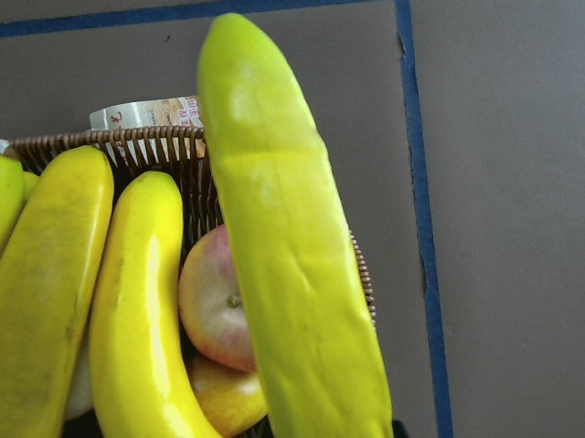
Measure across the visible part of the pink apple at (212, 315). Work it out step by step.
Real size ≈ 6.1 cm
Edge pixels: (196, 242), (223, 363)
Size in pixels = √((223 − 196)² + (363 − 242)²) = 124 px
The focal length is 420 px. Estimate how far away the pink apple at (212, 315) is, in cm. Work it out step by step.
Depth = focal length × real size ÷ size in pixels = 420 × 6.1 ÷ 124 = 20.7 cm
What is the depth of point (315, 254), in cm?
12.9
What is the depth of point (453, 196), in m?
0.282
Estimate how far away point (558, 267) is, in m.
0.281
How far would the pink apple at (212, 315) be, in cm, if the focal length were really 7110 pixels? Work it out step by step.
Depth = focal length × real size ÷ size in pixels = 7110 × 6.1 ÷ 124 = 349.8 cm
